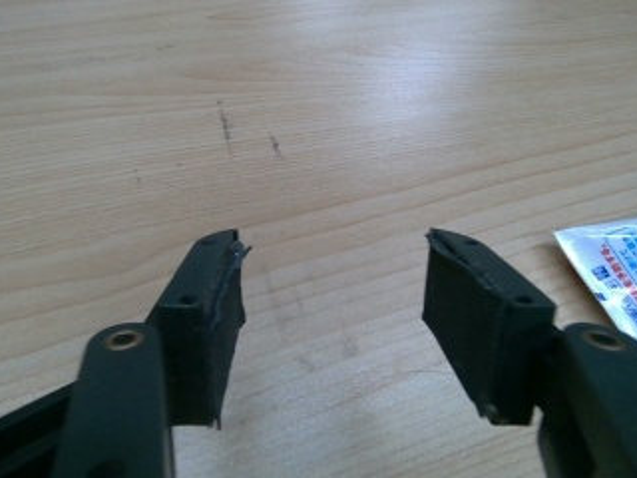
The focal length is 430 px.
how far is it the surface at (110,343) to the surface at (548,60)
Answer:
0.286 m
Could you estimate how far the surface at (576,180) is from the camera?
Answer:
0.208 m
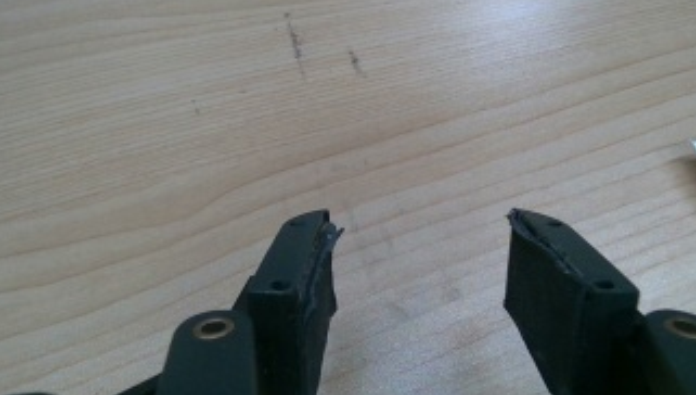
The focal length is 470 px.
how far is it the surface at (664,335) to the surface at (421,302)
Answer:
0.078 m
Could you estimate how far the surface at (278,218) is from the camera?
Answer:
0.156 m
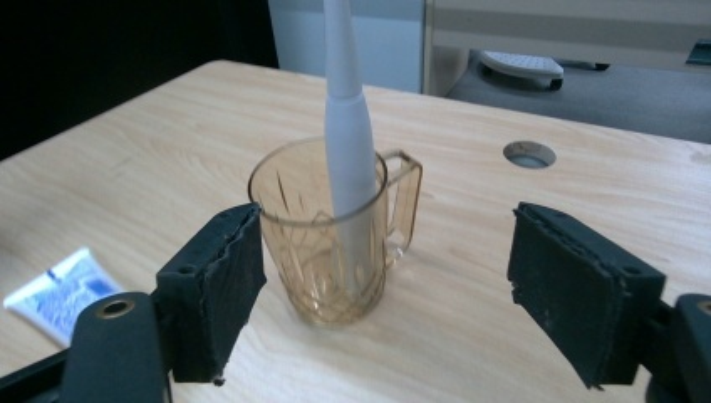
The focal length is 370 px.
how far is it the surface at (706,150) to the surface at (150,106)
Answer:
0.672 m
Could you estimate how far the surface at (706,150) is from the camera?
Answer:
0.353 m
